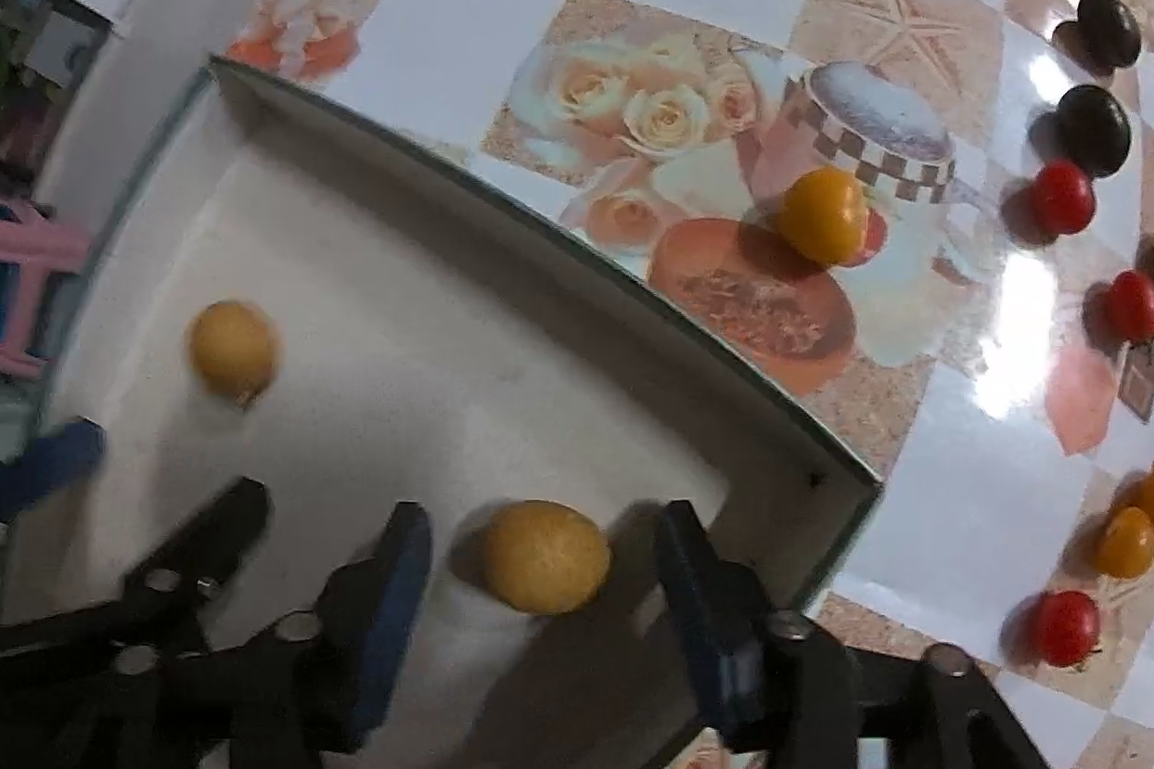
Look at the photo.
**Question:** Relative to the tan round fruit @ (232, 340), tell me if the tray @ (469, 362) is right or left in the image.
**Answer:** right

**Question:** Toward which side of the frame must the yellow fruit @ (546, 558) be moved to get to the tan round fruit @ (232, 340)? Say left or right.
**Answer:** left

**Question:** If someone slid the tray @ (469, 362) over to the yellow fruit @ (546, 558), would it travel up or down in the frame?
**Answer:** down

